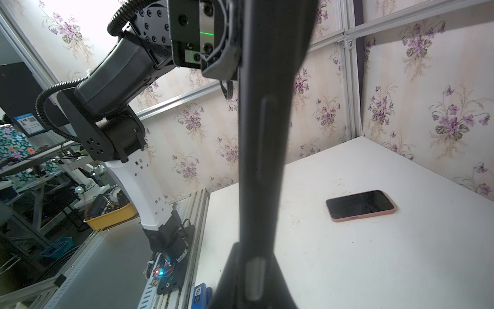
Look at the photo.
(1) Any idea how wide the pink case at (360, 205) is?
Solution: 7.1 cm
